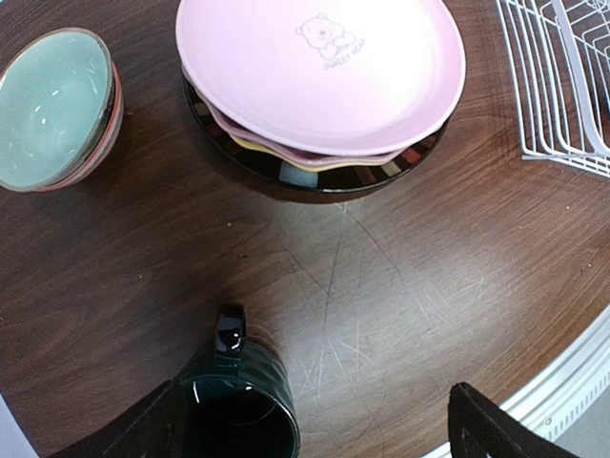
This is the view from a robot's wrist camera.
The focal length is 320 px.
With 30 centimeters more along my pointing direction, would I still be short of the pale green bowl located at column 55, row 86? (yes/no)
no
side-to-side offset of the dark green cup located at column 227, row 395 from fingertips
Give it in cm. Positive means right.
-7.1
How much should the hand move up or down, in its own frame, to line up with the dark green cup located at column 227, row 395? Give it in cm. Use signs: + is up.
-12.4
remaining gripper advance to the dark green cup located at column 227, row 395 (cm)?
9.6
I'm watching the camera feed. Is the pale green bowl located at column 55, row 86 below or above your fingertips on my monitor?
above
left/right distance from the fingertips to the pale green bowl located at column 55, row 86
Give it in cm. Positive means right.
-18.9
